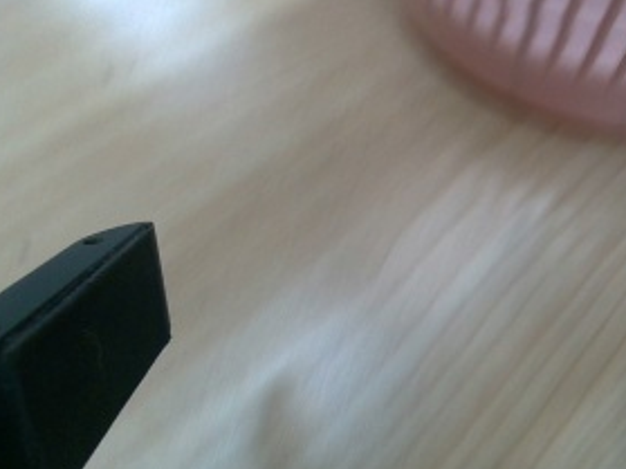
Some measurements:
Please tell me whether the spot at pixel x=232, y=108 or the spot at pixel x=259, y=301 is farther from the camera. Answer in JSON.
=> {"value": "spot at pixel x=232, y=108"}
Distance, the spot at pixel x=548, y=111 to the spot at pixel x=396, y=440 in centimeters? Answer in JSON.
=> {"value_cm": 13.1}
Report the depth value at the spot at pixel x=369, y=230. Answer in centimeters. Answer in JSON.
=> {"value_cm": 16.3}
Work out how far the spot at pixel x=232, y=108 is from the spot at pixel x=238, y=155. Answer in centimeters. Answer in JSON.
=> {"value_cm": 2.3}
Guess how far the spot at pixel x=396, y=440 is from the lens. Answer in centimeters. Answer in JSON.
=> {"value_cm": 13.1}
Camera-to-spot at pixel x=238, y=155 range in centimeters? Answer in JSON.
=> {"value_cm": 18.6}
